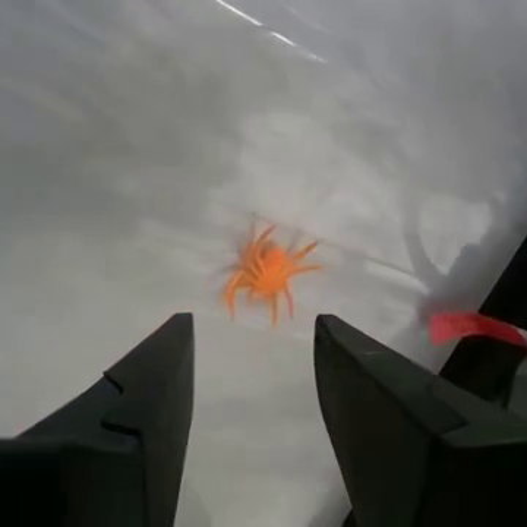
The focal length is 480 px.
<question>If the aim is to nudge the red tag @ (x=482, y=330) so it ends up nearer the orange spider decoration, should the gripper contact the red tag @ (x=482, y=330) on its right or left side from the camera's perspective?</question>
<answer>right</answer>
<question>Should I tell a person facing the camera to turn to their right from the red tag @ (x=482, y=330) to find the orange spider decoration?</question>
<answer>yes</answer>
